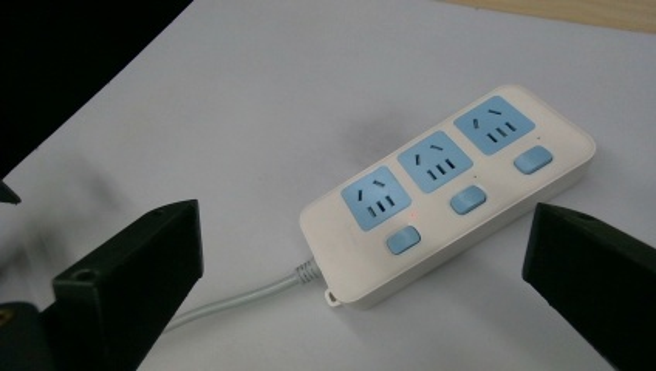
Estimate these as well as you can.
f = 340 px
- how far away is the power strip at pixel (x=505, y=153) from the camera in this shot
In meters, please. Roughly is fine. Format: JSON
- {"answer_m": 0.19}
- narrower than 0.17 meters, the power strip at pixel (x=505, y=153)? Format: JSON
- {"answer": true}
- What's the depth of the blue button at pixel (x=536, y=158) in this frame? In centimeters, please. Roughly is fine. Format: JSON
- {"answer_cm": 18}
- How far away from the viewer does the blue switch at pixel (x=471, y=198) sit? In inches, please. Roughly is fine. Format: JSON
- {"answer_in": 7}
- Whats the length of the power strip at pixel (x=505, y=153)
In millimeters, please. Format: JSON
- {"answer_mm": 162}
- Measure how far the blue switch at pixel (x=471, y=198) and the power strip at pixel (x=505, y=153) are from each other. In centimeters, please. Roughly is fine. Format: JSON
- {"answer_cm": 3}
